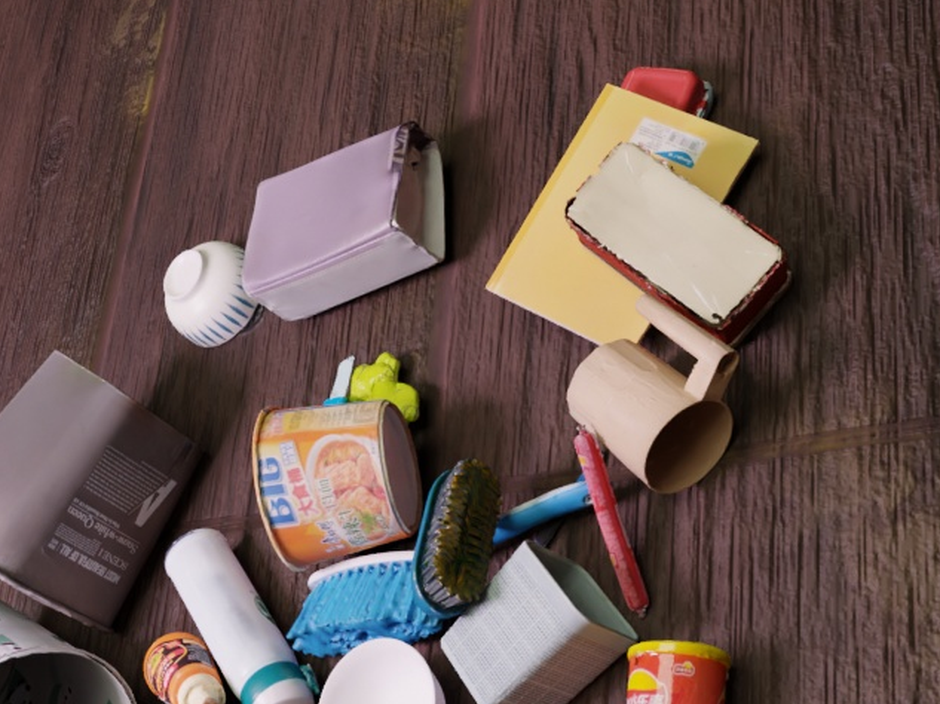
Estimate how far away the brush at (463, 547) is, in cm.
108.0
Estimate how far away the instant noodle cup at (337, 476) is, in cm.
119.2
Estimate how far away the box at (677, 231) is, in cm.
106.7
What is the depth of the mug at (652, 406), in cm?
104.7
